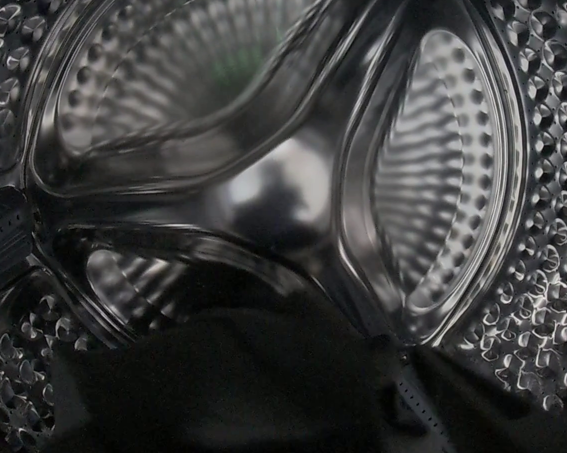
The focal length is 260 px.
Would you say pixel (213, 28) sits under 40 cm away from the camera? Yes
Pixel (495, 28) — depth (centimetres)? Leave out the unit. 15.7
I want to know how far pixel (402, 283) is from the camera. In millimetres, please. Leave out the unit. 242
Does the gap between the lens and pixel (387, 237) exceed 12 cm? Yes
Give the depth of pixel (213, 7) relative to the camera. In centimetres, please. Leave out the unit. 18.2
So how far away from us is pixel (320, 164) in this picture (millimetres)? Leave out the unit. 173
